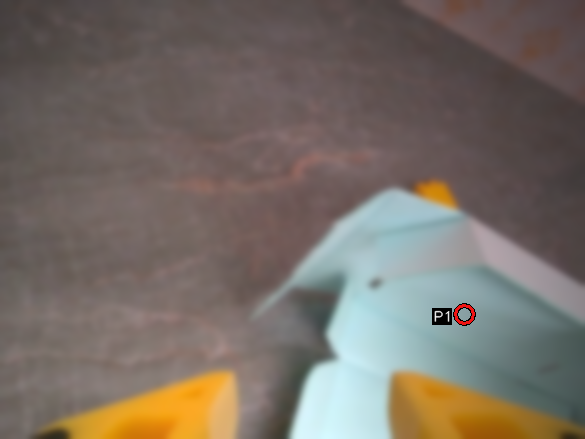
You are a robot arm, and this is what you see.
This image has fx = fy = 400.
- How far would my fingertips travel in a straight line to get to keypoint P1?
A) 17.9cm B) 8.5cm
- A
